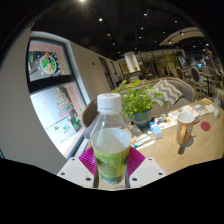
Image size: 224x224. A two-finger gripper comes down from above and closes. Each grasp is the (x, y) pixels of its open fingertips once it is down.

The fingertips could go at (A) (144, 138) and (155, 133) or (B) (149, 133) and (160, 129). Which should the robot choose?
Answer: B

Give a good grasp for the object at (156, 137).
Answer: [[150, 134], [162, 132]]

